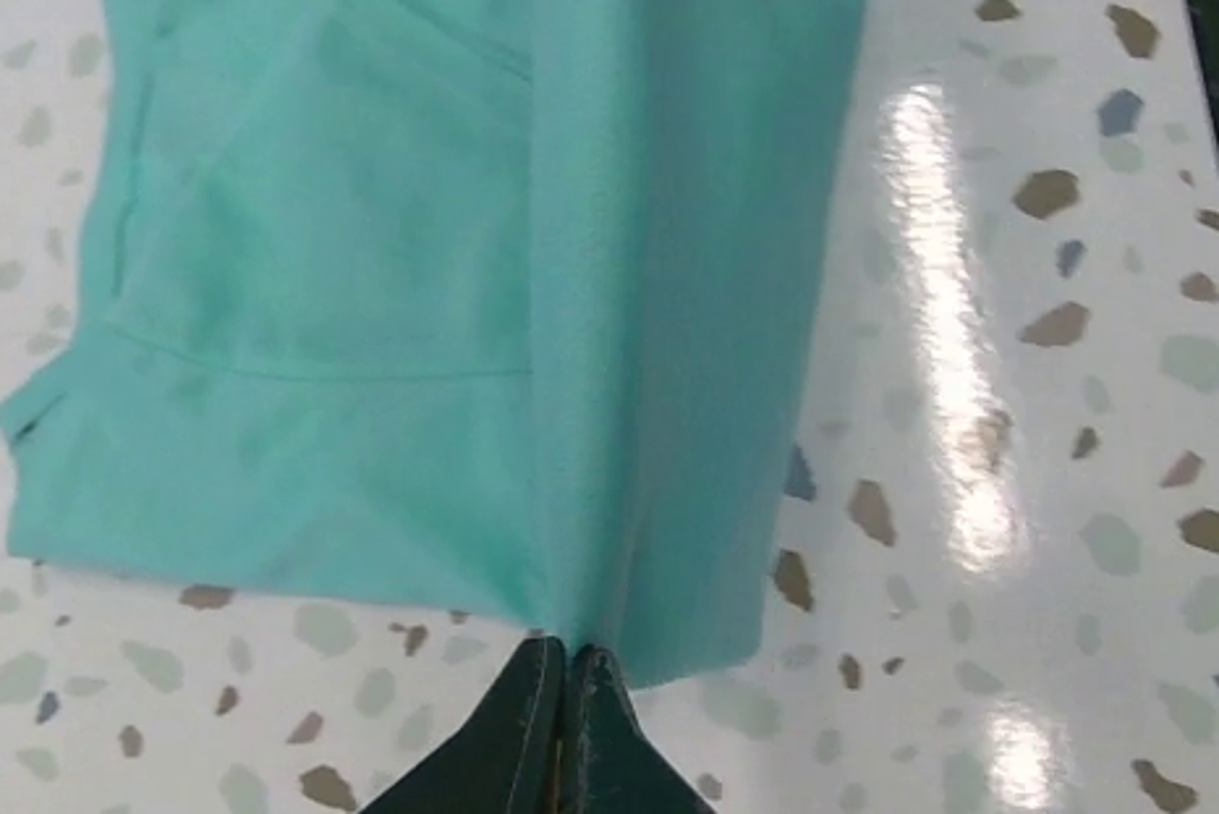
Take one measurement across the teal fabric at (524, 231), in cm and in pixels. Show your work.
True size ≈ 24.3 cm
Opposite edges: (106, 159), (817, 283)
Size in pixels = sqrt((817 - 106)^2 + (283 - 159)^2) = 722 px
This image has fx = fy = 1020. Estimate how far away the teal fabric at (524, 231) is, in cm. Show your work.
Distance = focal length * true size / size in pixels = 1020 * 24.3 / 722 = 34.3 cm
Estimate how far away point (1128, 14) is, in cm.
30.5
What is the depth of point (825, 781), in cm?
29.8
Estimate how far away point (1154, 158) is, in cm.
30.1
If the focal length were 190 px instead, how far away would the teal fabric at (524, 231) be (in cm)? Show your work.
Distance = focal length * true size / size in pixels = 190 * 24.3 / 722 = 6.4 cm
